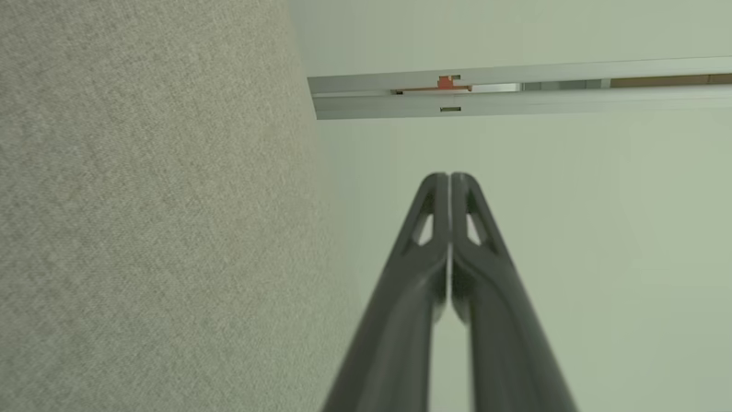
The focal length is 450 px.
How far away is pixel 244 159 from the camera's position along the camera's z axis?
11.63 inches

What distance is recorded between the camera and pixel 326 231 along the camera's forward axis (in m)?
0.460

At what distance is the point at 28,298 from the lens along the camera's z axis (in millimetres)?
166

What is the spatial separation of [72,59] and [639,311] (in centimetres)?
107.8

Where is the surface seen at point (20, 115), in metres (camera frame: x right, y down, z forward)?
(-0.112, -0.030, 0.159)

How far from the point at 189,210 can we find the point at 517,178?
2.135 feet

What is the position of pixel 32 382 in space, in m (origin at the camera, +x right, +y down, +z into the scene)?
(-0.110, 0.059, 0.169)

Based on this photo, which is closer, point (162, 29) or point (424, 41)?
point (162, 29)

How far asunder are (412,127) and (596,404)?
3.066 ft

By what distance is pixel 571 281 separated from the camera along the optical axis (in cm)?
90.9

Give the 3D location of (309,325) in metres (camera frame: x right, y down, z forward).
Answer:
(-0.045, 0.100, 0.402)

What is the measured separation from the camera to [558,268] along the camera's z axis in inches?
35.23

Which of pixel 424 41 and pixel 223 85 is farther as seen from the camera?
pixel 424 41

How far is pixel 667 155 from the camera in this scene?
2.287ft

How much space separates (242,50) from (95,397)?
7.97 inches

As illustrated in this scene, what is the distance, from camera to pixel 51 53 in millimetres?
168

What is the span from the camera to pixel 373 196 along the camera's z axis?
0.861m

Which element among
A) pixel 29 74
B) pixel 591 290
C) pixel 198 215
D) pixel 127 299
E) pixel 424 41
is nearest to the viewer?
pixel 29 74

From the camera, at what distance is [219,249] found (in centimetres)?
26.9

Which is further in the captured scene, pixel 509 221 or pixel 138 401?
pixel 509 221

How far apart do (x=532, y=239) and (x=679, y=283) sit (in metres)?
0.338

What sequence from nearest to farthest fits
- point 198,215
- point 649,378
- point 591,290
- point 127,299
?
point 127,299, point 198,215, point 591,290, point 649,378

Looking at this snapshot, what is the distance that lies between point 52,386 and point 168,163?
9.9 cm
